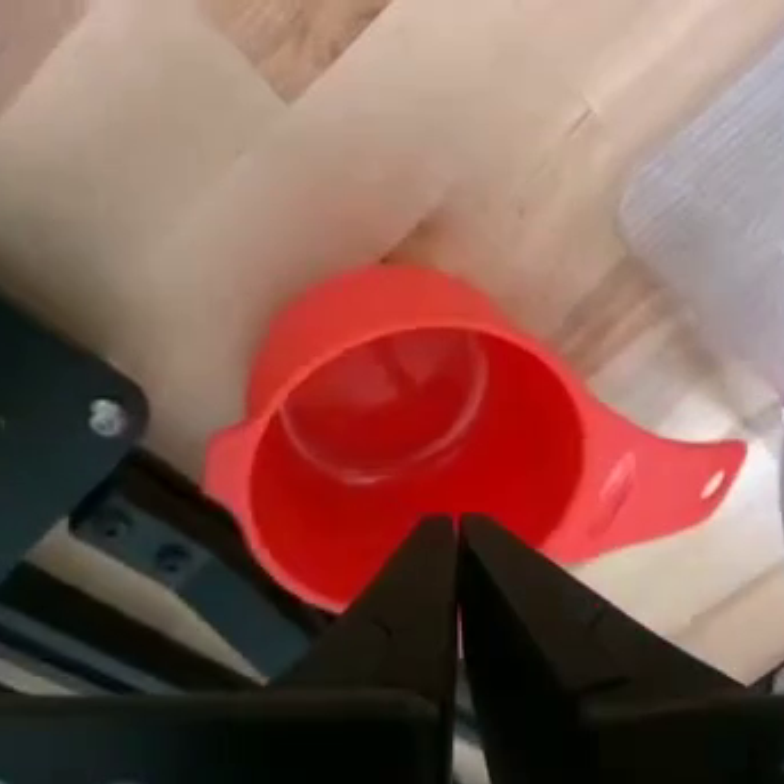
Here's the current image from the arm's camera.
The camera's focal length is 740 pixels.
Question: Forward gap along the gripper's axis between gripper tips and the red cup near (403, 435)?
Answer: 11.2 centimetres

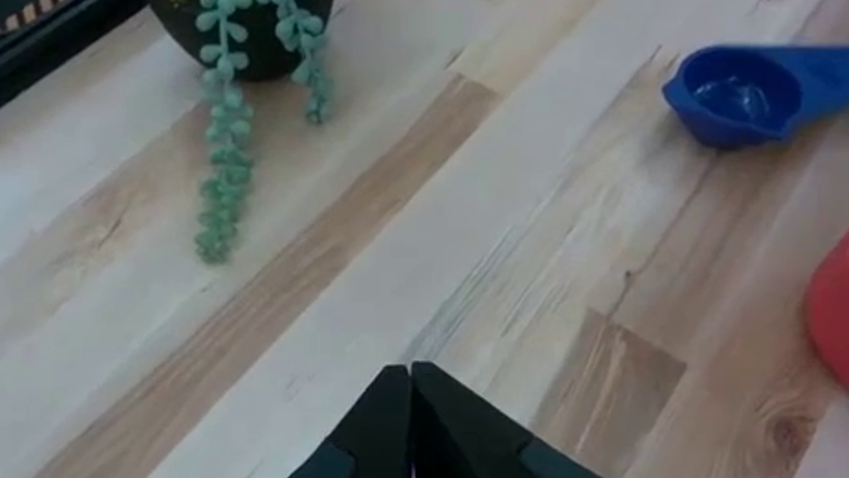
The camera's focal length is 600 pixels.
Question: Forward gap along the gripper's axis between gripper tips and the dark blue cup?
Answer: 17.7 centimetres

